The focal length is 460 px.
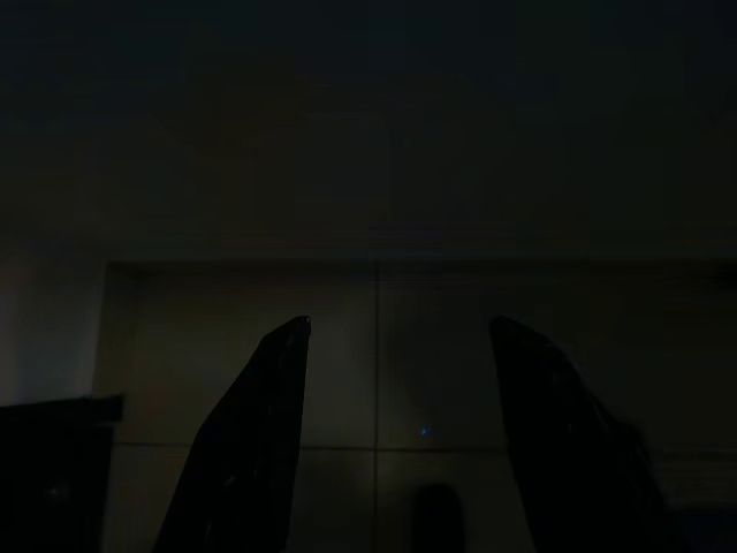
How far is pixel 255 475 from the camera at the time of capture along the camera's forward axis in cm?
6.9

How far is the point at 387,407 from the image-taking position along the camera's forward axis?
2.227 feet

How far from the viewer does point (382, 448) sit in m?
0.662

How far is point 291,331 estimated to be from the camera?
3.90 inches

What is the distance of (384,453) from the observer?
659 mm

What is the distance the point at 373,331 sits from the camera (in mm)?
716

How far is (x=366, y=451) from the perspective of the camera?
659 millimetres
